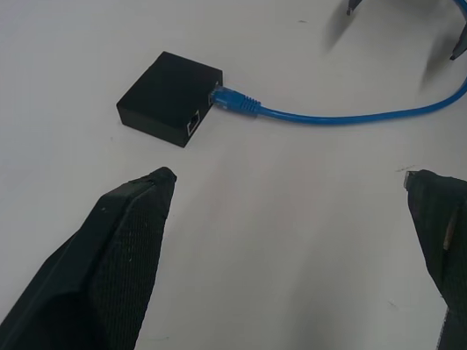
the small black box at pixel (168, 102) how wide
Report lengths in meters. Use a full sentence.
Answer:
A grasp on the small black box at pixel (168, 102) requires a jaw opening of about 0.047 m.
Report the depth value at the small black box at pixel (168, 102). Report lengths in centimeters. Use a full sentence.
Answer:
The distance between the lens and the small black box at pixel (168, 102) is 20.8 cm.
